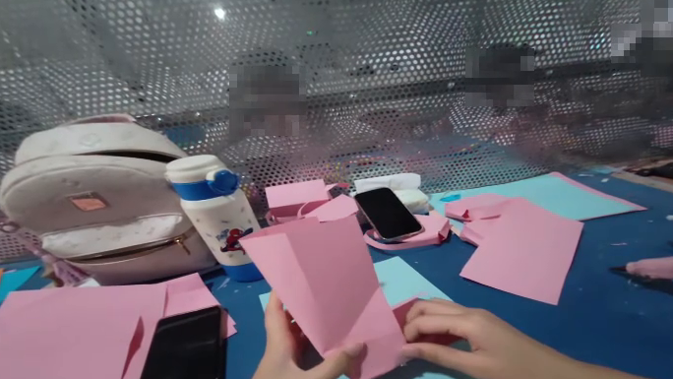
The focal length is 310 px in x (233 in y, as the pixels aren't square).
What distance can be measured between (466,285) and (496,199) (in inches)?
8.84

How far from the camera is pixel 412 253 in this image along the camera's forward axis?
0.44 m

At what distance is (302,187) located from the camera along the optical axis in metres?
0.56

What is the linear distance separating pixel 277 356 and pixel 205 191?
241 millimetres

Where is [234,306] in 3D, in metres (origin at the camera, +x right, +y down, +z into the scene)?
(-0.138, 0.205, 0.380)

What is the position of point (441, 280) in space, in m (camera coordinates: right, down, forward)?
(0.135, 0.153, 0.363)

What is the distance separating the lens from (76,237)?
377mm

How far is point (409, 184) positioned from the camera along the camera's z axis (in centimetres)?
58.1

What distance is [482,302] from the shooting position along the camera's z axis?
0.31 metres

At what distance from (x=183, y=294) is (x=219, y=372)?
15.9 cm

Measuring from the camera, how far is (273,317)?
0.24 m

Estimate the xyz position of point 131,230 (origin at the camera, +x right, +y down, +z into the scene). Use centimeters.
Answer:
(-25.8, 6.9, 39.0)

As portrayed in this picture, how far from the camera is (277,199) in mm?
550

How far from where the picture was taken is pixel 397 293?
34.4 centimetres

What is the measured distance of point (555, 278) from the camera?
1.114 ft

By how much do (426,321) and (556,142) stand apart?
0.83 meters

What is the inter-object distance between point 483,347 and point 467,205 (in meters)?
0.34

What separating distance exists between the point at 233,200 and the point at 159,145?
14.0cm
